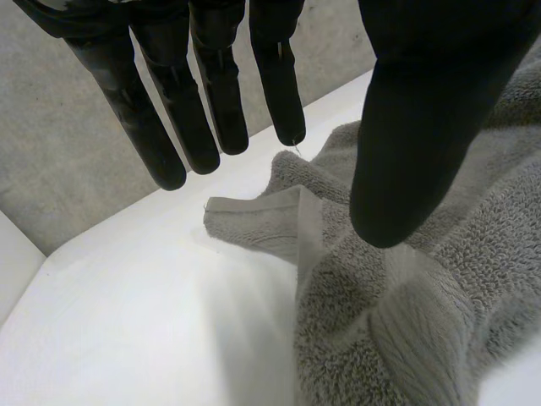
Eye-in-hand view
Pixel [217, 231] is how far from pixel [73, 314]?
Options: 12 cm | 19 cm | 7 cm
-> 19 cm
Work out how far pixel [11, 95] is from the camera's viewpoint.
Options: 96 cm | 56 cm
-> 56 cm
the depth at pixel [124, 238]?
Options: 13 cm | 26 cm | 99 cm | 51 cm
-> 51 cm
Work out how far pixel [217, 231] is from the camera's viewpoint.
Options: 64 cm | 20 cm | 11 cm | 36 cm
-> 36 cm
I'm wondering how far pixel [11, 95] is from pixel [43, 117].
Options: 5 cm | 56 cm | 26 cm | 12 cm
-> 5 cm
